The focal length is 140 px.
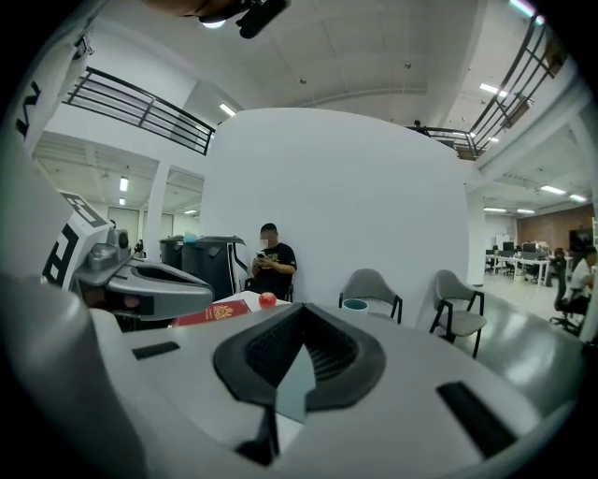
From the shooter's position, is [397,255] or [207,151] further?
[207,151]

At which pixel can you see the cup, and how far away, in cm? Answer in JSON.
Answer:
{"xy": [353, 305], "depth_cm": 40.8}

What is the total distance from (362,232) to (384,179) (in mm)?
567

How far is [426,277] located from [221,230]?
2643mm

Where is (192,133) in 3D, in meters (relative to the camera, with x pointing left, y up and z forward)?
(2.374, 2.264, 2.215)

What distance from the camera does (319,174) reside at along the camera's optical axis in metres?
1.455

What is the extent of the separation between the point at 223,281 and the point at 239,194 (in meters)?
1.242

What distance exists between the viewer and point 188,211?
512.6cm

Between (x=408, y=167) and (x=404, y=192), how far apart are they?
26.4cm

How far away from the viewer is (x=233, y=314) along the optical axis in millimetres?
420

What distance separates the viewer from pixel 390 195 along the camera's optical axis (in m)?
1.176

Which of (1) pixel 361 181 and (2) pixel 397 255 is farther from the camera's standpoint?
(1) pixel 361 181

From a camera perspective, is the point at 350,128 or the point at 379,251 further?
the point at 350,128

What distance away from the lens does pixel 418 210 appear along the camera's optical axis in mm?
1072

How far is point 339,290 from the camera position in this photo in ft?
4.382

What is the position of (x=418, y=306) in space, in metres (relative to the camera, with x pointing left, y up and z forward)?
(-1.097, -0.654, 1.035)

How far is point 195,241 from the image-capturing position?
111.6cm

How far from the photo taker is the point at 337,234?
1.364m
